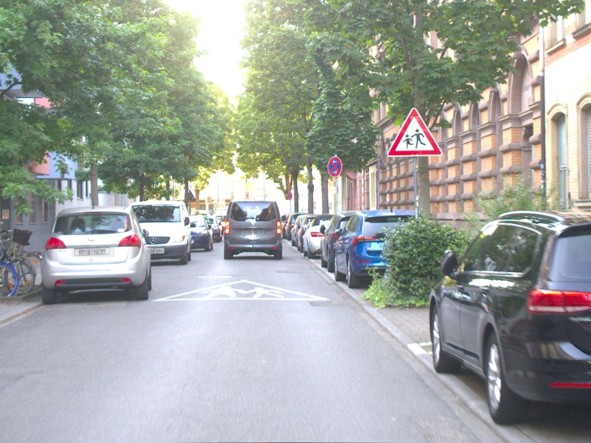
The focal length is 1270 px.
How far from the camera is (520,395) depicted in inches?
311

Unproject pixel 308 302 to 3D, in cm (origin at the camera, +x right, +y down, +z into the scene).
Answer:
(22, 135, 2110)

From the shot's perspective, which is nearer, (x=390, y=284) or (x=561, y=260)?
(x=561, y=260)

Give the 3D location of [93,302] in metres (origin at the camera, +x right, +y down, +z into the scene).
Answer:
(-3.53, 1.40, 22.09)

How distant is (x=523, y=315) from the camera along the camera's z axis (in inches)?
316

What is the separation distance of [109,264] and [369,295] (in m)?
4.84

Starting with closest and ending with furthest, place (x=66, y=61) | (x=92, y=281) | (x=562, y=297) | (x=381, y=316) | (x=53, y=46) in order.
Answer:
(x=562, y=297)
(x=381, y=316)
(x=92, y=281)
(x=53, y=46)
(x=66, y=61)

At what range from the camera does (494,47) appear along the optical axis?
18.9 m

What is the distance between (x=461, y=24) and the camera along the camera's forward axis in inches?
825

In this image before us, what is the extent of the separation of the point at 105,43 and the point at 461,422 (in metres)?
14.7

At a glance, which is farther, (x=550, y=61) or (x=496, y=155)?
(x=496, y=155)

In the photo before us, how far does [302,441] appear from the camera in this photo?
8505mm

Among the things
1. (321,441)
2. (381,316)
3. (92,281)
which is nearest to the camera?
(321,441)

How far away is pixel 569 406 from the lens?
7.78m

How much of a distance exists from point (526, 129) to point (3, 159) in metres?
15.4

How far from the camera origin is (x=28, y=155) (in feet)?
69.6

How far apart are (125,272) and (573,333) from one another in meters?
13.6

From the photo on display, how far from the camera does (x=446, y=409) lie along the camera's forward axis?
992 cm

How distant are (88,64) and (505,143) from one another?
15.0 metres

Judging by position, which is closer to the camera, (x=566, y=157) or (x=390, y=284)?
(x=390, y=284)

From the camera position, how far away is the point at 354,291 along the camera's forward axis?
949 inches

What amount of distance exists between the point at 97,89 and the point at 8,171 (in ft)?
9.37

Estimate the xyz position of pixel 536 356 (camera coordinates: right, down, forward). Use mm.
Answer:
(1494, 832, 7851)
